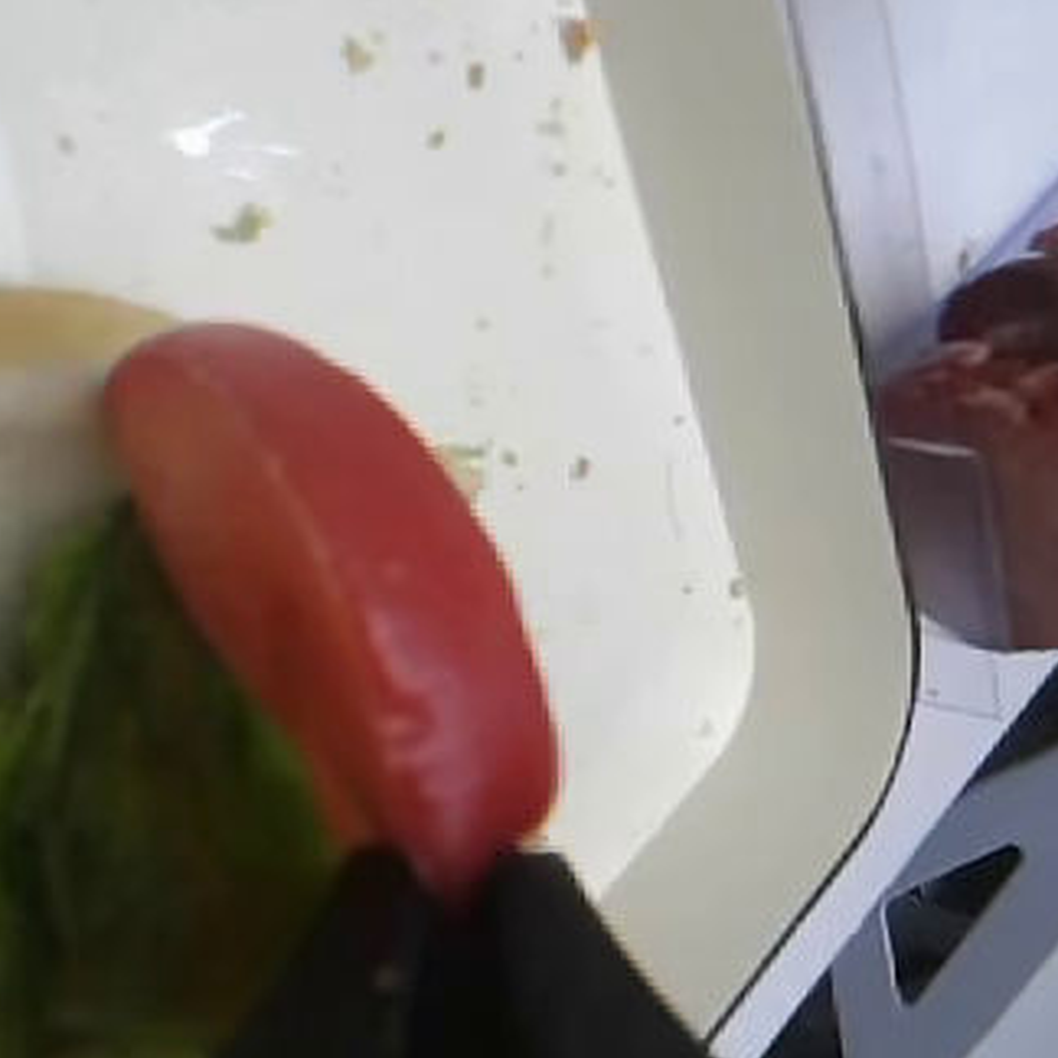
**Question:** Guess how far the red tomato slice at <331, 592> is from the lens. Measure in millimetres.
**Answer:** 112 mm.

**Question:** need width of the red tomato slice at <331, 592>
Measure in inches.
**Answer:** 0.9 in.

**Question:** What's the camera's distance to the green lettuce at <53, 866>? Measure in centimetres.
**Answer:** 13.3 cm.

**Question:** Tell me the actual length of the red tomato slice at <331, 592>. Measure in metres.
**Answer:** 0.049 m.

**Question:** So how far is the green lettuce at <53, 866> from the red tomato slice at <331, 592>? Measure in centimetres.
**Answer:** 3.9 cm.

